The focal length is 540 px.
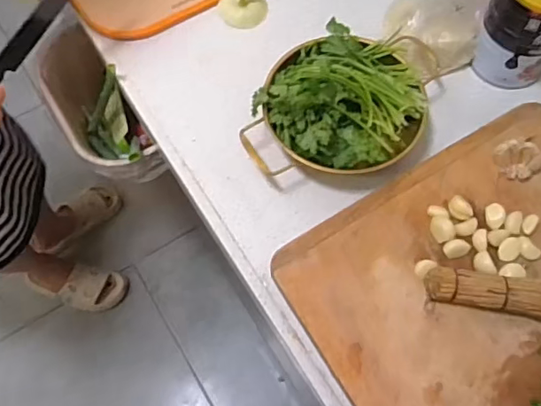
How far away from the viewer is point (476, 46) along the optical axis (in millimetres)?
663

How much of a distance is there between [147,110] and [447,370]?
0.456 m

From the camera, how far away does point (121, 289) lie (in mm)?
1364

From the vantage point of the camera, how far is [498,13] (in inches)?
24.18

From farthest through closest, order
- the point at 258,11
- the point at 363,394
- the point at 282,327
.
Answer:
the point at 258,11 > the point at 282,327 > the point at 363,394

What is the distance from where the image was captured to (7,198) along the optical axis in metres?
0.966

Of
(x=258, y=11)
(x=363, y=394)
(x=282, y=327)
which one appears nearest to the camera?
(x=363, y=394)

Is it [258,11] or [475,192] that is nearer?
[475,192]

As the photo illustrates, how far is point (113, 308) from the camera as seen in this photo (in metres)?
1.352

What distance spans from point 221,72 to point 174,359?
2.758ft

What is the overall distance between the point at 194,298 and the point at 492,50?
94.0 cm

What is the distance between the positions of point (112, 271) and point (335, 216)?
95.6cm

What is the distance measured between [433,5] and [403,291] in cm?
34.6

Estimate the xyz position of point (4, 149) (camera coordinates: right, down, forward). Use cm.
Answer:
(-45.7, -9.3, 95.5)

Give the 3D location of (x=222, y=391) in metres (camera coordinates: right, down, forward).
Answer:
(-0.110, 0.444, 1.288)

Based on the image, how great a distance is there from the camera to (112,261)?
4.725ft

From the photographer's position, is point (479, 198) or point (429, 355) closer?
point (429, 355)

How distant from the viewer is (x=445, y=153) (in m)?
0.614

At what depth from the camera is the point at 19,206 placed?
1.004 metres

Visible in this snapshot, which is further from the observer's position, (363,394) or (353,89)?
(353,89)

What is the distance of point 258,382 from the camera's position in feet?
4.171

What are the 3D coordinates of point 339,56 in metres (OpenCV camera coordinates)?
(0.083, -0.174, 0.630)

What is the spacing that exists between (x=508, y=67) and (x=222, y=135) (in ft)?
1.191
